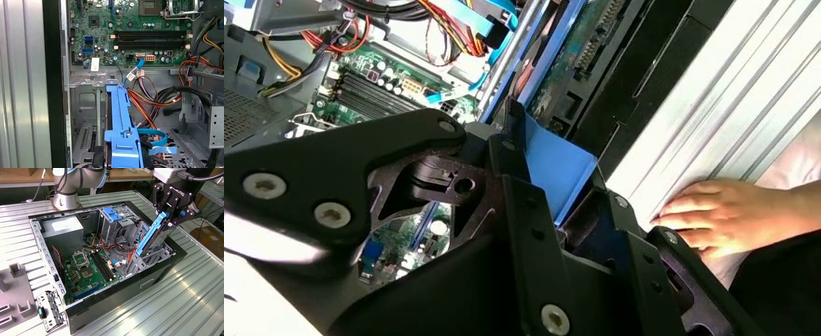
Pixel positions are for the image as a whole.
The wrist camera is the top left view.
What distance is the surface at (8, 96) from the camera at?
412 millimeters
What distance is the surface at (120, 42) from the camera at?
378 millimeters
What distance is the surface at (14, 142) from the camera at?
429 millimeters
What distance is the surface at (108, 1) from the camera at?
372 millimeters
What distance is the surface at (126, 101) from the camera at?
194 millimeters
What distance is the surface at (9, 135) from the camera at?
425 millimeters
